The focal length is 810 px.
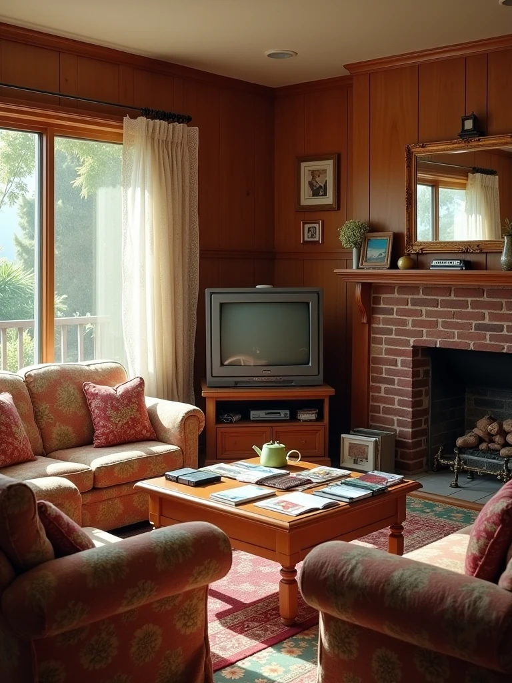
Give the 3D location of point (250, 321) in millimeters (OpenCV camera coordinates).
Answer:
(-38, -136, 5410)

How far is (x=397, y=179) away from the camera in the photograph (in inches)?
209

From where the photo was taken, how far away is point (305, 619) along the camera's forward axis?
126 inches

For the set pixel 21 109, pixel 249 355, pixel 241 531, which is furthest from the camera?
pixel 249 355

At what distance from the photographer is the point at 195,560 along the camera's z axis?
234 centimetres

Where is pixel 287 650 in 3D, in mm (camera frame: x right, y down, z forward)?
(116, 1130, 2951)

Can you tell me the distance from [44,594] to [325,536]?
4.59ft

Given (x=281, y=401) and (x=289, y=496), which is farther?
(x=281, y=401)

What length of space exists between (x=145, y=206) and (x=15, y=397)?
1.61 m

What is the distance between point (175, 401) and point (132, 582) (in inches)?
130

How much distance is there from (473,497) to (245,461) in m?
1.69

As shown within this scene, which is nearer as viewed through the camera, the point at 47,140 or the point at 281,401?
the point at 47,140

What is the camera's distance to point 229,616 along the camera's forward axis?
10.6 ft

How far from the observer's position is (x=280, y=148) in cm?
624

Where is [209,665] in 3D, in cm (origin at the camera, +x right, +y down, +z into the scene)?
(-15, 103, 257)

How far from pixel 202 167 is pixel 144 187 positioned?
72 cm

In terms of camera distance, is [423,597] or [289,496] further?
[289,496]

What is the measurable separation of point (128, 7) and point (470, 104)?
83.1 inches

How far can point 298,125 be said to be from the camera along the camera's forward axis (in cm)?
611

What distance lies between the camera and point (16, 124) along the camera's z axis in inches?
185

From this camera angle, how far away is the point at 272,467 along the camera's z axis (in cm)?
377

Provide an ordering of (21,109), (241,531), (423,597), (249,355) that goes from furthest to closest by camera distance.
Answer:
(249,355), (21,109), (241,531), (423,597)

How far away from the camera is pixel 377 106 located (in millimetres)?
5352
